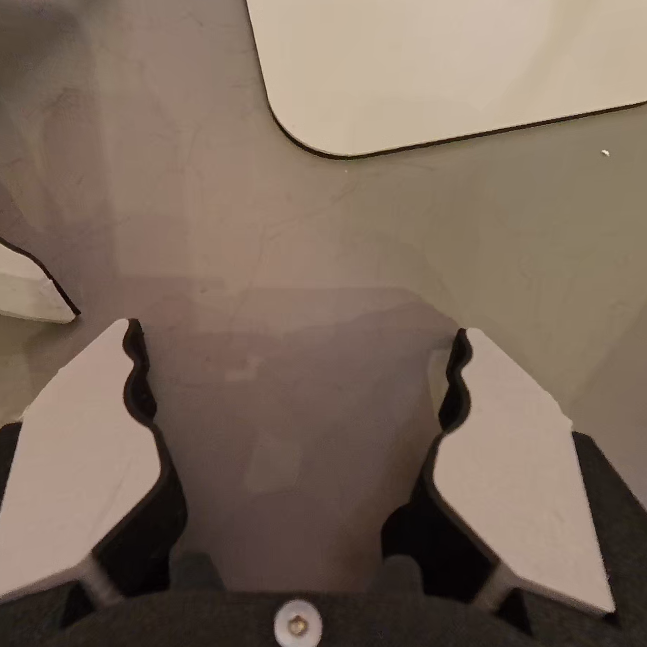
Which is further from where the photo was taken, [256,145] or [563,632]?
[256,145]

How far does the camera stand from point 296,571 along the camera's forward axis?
0.121 meters

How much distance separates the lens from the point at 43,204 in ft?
0.468

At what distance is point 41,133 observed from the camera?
14.9cm

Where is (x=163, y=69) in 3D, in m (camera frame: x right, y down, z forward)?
(-0.064, -0.099, 0.160)

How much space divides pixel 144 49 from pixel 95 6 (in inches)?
1.13

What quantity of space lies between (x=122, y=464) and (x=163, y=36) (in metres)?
0.171

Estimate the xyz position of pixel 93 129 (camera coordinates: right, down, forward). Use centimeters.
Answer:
(-8.9, -7.3, 15.1)

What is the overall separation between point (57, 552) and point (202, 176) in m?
0.131

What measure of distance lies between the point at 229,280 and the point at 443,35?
0.129 metres

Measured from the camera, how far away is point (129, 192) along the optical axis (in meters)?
0.147

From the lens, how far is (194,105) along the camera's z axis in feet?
0.516

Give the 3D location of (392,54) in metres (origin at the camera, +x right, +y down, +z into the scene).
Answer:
(0.026, -0.104, 0.166)

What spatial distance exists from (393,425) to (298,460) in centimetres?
3.4

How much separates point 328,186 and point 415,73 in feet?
0.187

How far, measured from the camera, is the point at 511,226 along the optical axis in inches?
6.13

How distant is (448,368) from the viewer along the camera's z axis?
130mm

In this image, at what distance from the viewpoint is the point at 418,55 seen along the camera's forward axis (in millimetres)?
166

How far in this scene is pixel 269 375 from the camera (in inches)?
5.32
